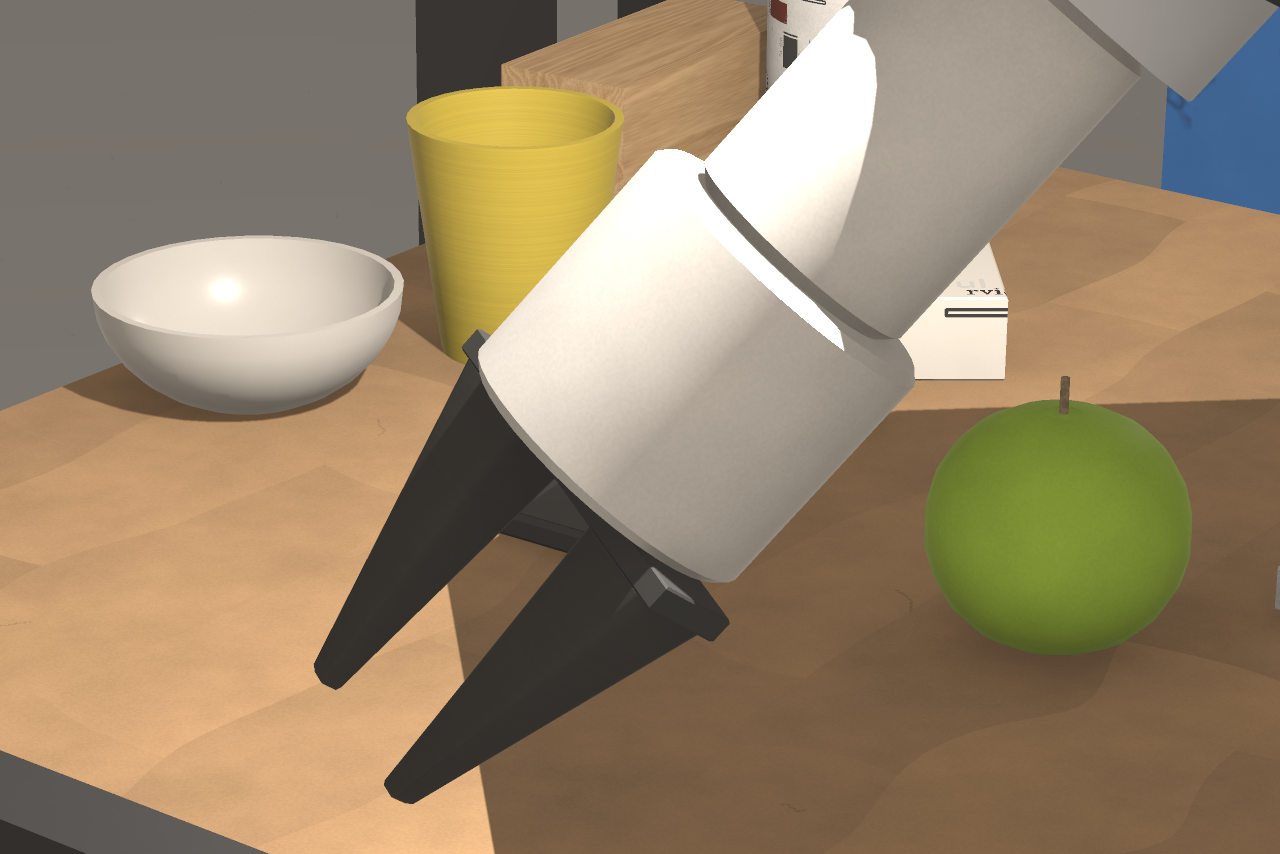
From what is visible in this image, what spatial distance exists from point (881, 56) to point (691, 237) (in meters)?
0.050

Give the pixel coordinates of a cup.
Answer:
(506, 193)

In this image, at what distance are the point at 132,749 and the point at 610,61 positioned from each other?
42.8 cm

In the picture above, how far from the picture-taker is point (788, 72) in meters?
0.748

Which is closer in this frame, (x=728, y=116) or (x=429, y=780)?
(x=429, y=780)

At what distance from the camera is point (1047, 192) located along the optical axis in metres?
1.422

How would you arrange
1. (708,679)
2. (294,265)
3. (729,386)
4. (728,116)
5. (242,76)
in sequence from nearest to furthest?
(729,386), (708,679), (294,265), (728,116), (242,76)

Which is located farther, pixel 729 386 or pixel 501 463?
pixel 501 463

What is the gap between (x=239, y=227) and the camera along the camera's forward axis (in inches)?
130.35

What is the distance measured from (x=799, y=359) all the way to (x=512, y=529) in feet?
1.269

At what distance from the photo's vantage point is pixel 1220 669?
3.384 ft

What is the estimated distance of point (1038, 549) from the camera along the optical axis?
1001 mm

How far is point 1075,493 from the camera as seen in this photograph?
39.43 inches

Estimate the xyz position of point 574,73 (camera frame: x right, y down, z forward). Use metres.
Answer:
(-0.023, -0.123, 1.318)

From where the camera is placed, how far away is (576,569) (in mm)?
753

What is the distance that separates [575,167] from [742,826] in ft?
1.075

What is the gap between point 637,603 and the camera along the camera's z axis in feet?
2.427

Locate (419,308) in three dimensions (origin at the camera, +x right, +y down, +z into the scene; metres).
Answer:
(-0.075, -0.041, 1.297)
